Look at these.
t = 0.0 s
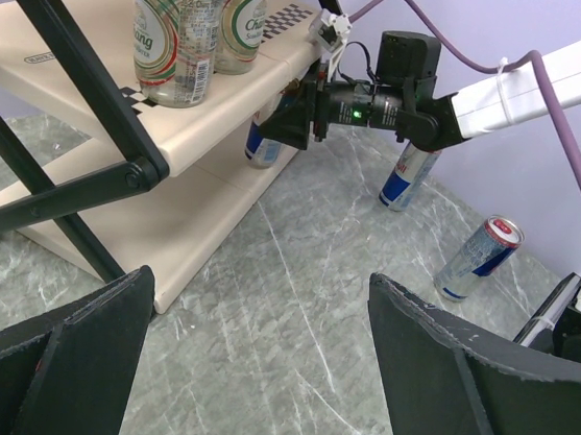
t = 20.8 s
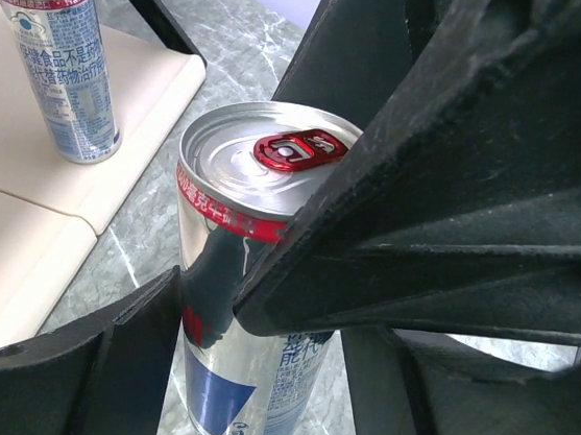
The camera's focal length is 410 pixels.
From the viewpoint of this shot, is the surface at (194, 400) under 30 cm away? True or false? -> true
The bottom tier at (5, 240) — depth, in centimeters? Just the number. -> 27.6
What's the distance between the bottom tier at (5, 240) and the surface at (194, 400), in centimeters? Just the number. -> 21.5
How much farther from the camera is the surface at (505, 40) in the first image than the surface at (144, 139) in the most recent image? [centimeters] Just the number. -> 33.7
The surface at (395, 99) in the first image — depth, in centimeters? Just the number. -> 51.1
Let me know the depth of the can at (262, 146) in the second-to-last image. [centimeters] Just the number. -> 61.8
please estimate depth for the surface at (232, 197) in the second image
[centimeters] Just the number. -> 8.5
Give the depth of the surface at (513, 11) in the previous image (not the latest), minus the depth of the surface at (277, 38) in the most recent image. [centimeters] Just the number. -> 13.3
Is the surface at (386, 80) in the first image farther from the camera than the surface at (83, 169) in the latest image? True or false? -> true
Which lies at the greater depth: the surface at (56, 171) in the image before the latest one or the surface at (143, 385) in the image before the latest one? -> surface at (56, 171) in the image before the latest one
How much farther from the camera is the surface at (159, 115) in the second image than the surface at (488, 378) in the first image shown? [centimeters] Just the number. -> 31.7
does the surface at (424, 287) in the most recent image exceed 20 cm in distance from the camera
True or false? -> false
